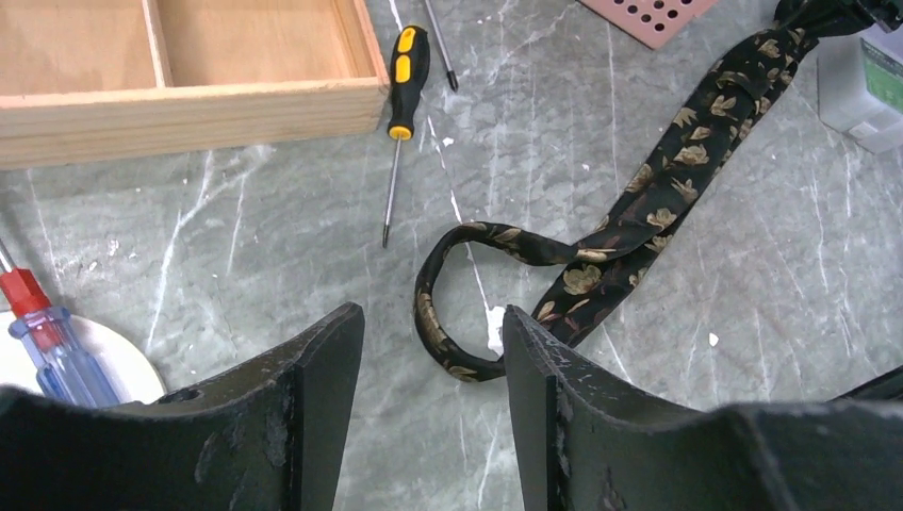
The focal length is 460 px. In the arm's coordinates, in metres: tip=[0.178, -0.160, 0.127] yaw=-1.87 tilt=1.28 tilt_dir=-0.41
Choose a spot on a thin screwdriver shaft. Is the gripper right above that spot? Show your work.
Thin screwdriver shaft: pixel (443, 52)
Spot straight below the gripper: (364, 362)
Offset right in the picture ~ 0.038 m
Offset up in the picture ~ 0.226 m
Picture right, in the arm's axes = (cos(yaw), sin(yaw)) = (cos(-1.87), sin(-1.87)) = (-0.295, -0.956)
Picture up, in the arm's axes = (-sin(yaw), cos(yaw)) = (0.956, -0.295)
Move = offset right * picture right + offset up * picture up = 0.038 * (-0.295, -0.956) + 0.226 * (0.956, -0.295) = (0.205, -0.103) m
Target = tip + move = (0.178, -0.160) + (0.205, -0.103) = (0.383, -0.263) m
Distance to move = sqrt(0.205**2 + (-0.103)**2) = 0.229 m
Lined up (within 0.02 m)? 0.229 >= 0.02, so no
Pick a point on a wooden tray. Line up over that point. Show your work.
Wooden tray: pixel (140, 77)
Spot straight below the gripper: (364, 362)
Offset right in the picture ~ -0.142 m
Offset up in the picture ~ 0.151 m
Picture right, in the arm's axes = (cos(yaw), sin(yaw)) = (cos(-1.87), sin(-1.87)) = (-0.295, -0.956)
Picture up, in the arm's axes = (-sin(yaw), cos(yaw)) = (0.956, -0.295)
Move = offset right * picture right + offset up * picture up = -0.142 * (-0.295, -0.956) + 0.151 * (0.956, -0.295) = (0.186, 0.091) m
Target = tip + move = (0.178, -0.160) + (0.186, 0.091) = (0.364, -0.069) m
Distance to move = sqrt(0.186**2 + 0.091**2) = 0.207 m
Lined up before moving (within 0.02 m)? 0.207 >= 0.02, so no
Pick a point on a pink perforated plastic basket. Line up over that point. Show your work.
Pink perforated plastic basket: pixel (650, 20)
Spot straight below the gripper: (364, 362)
Offset right in the picture ~ 0.224 m
Offset up in the picture ~ 0.309 m
Picture right, in the arm's axes = (cos(yaw), sin(yaw)) = (cos(-1.87), sin(-1.87)) = (-0.295, -0.956)
Picture up, in the arm's axes = (-sin(yaw), cos(yaw)) = (0.956, -0.295)
Move = offset right * picture right + offset up * picture up = 0.224 * (-0.295, -0.956) + 0.309 * (0.956, -0.295) = (0.229, -0.305) m
Target = tip + move = (0.178, -0.160) + (0.229, -0.305) = (0.407, -0.465) m
Distance to move = sqrt(0.229**2 + (-0.305)**2) = 0.381 m
Lined up before moving (within 0.02 m)? 0.381 >= 0.02, so no
